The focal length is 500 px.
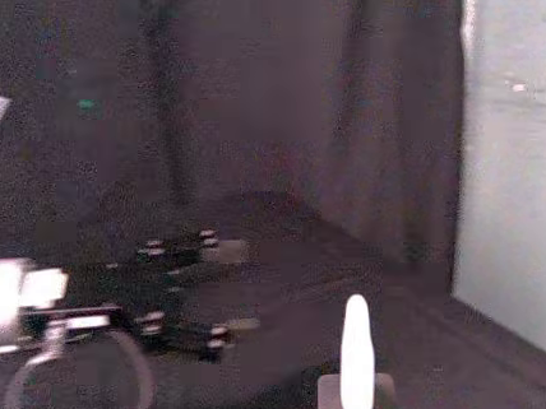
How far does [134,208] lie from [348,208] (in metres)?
0.351

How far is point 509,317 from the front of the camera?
815 millimetres

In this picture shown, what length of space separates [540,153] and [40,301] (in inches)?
26.21

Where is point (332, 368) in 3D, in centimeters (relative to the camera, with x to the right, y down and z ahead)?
(5.3, 14.5, 44.0)

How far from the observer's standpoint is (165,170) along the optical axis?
77.7 centimetres

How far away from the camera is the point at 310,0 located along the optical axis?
2.407ft

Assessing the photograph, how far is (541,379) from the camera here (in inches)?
15.71

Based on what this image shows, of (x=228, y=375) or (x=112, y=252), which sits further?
(x=112, y=252)

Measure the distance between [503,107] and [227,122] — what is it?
42.4 centimetres

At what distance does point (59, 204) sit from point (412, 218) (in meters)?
0.558

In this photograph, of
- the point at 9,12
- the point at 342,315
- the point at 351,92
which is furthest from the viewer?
the point at 351,92

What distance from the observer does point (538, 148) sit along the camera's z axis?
2.302 feet

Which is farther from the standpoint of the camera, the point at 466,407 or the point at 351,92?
the point at 351,92

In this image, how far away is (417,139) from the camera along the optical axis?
81.0 centimetres

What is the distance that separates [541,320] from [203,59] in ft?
2.162

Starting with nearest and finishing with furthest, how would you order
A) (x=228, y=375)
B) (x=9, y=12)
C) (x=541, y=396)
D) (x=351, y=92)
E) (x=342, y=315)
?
(x=541, y=396)
(x=228, y=375)
(x=342, y=315)
(x=9, y=12)
(x=351, y=92)

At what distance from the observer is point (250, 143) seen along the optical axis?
0.805 metres

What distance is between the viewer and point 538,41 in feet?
2.179

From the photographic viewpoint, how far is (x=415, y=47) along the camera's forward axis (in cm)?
76.0

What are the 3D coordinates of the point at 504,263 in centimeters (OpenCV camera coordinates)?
(38.4, 9.8, 80.1)

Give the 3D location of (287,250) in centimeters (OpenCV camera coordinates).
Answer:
(2.0, 5.9, 65.1)

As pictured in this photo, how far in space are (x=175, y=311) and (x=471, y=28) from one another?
25.55 inches

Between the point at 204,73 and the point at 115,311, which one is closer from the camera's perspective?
the point at 115,311
